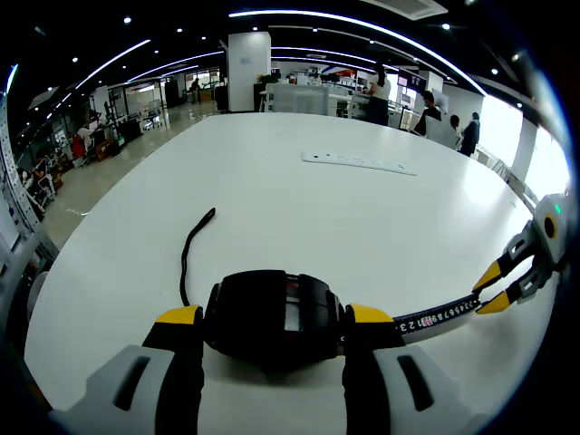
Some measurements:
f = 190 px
Point (383, 88) sits 2.00 m from the camera.
A string stretched from point (300, 131) to point (380, 83) would measure 2.62 m.
The additional distance from the camera to point (302, 62), beyond point (380, 83), is 2.38 m.
Measured from the camera, point (300, 131) is 0.56 m away.
